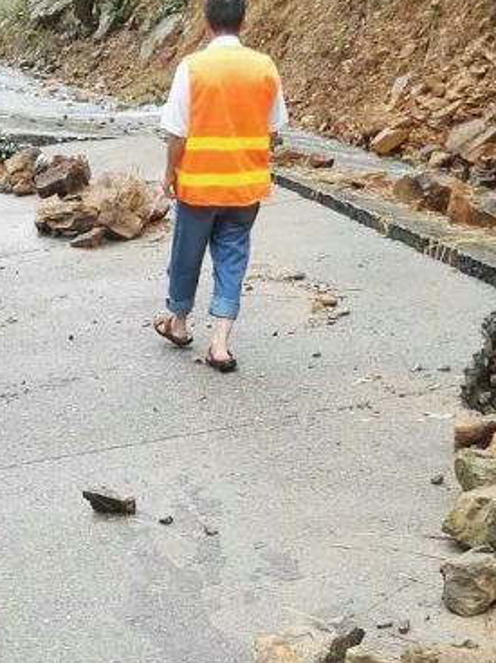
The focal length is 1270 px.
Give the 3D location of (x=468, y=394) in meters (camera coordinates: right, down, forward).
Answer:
(0.95, 0.28, 5.56)

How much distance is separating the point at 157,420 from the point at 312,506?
1152 mm

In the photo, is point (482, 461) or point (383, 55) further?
point (383, 55)

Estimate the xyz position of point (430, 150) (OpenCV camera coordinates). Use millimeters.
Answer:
(1376, -1357, 9915)

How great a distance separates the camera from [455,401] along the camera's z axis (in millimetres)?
5438

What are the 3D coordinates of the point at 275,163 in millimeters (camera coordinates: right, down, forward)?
(206, -1316, 10225)

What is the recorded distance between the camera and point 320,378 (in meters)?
5.81

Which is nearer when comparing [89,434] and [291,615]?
[291,615]

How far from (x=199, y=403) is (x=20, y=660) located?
218cm

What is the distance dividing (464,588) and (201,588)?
2.70 ft

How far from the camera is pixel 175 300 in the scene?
6.26 m

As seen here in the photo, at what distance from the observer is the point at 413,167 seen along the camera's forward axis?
9.93m

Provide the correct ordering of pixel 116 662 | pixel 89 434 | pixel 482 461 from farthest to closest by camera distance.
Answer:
pixel 89 434
pixel 482 461
pixel 116 662

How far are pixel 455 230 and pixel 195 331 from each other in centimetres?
204

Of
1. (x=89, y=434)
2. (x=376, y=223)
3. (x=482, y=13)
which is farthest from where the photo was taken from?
(x=482, y=13)

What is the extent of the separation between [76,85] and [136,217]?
995 cm

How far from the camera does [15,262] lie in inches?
319

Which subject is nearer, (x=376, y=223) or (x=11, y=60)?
(x=376, y=223)

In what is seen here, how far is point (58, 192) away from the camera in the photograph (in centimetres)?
925

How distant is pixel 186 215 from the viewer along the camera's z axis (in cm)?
607

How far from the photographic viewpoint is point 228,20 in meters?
5.78

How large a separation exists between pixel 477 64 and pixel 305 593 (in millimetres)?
7304

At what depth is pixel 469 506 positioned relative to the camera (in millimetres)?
4121
